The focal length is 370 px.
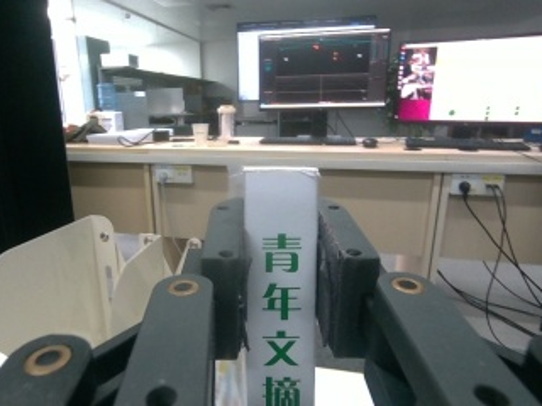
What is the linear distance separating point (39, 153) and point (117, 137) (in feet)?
1.546

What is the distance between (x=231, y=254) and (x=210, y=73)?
499.3 cm

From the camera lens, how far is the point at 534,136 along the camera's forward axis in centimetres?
167.4

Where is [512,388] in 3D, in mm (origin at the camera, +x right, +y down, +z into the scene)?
(31, 24, 49)

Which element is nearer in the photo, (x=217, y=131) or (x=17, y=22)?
(x=17, y=22)

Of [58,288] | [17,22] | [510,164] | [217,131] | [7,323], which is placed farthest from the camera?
[217,131]

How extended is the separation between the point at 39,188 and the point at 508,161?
66.91 inches

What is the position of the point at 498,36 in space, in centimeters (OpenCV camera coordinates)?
(92.1, -67.8, 156.5)

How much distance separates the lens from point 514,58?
1562mm

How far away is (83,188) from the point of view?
166.5cm

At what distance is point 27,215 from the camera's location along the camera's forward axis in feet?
4.364

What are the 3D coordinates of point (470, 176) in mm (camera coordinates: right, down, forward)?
(718, -95, 1391)

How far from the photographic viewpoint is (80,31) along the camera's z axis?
172.64 inches

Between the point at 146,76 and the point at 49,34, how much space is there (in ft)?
12.575

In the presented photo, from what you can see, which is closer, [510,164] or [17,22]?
[17,22]

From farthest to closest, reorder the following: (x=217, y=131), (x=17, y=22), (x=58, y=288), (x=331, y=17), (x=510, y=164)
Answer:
(x=331, y=17) > (x=217, y=131) > (x=510, y=164) > (x=17, y=22) > (x=58, y=288)

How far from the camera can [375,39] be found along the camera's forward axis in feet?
5.614

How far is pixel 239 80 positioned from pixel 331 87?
287.6 cm

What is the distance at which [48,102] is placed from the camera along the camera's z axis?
121.9 centimetres

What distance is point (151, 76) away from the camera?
15.530 feet

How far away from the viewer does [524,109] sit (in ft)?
5.267

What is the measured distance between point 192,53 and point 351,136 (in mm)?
3407

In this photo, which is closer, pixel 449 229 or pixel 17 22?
pixel 17 22
